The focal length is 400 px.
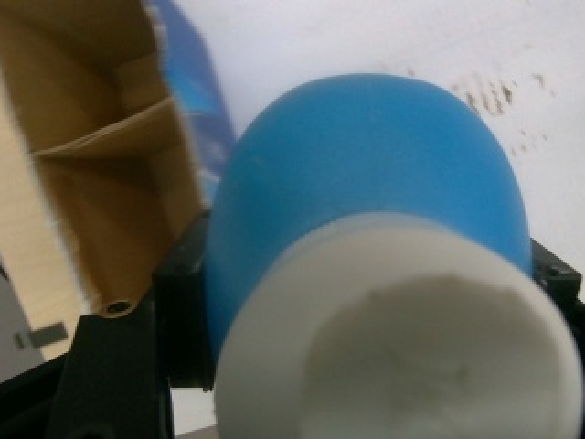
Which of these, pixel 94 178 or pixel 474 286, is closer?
pixel 474 286

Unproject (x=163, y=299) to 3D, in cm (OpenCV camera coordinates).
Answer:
(-2.8, 1.7, 8.6)

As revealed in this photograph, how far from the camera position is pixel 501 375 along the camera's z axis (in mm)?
60

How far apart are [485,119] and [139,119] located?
314 mm

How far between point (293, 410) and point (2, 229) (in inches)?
19.32

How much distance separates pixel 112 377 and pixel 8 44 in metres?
0.280

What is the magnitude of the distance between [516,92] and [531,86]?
0.048 ft

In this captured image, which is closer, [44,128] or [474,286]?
[474,286]

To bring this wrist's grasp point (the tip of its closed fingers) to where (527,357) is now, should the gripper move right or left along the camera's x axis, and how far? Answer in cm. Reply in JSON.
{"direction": "right", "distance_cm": 2.2}

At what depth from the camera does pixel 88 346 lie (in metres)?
0.071

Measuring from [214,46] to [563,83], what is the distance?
340 mm

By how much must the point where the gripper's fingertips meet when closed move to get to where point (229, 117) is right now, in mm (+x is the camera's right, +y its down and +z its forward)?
(-77, -107, 283)

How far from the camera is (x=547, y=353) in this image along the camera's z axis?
0.059 m

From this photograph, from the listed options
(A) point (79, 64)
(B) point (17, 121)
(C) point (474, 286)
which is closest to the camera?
(C) point (474, 286)

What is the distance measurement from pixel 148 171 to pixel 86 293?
16.4cm

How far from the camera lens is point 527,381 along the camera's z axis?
0.195ft

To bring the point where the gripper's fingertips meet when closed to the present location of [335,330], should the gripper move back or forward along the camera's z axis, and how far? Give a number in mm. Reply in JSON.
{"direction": "back", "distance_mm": 52}

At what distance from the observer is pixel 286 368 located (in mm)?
60

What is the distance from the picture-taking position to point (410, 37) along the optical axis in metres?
0.376

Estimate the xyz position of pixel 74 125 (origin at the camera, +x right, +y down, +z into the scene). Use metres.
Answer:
(-0.164, -0.071, 0.302)

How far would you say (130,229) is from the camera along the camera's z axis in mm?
329

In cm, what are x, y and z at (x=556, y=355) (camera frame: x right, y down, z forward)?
(4.1, 2.1, 5.9)

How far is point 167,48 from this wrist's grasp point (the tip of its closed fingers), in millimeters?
196

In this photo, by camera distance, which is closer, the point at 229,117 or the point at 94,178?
the point at 94,178

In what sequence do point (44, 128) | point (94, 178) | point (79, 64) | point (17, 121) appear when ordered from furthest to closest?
1. point (79, 64)
2. point (94, 178)
3. point (44, 128)
4. point (17, 121)

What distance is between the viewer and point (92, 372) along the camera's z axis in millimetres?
66

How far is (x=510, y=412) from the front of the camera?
0.060m
